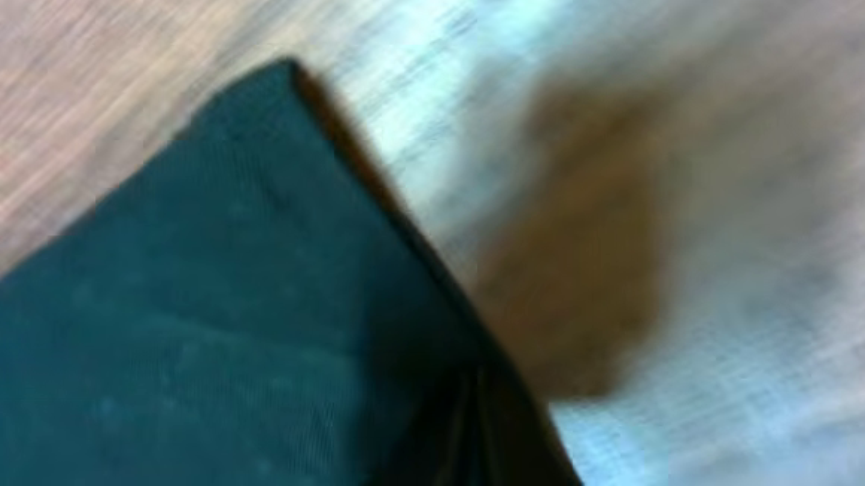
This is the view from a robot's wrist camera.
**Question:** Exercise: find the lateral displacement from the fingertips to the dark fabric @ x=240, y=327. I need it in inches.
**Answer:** 2.0 inches to the left

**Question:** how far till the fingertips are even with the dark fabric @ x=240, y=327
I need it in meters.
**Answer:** ~0.013 meters

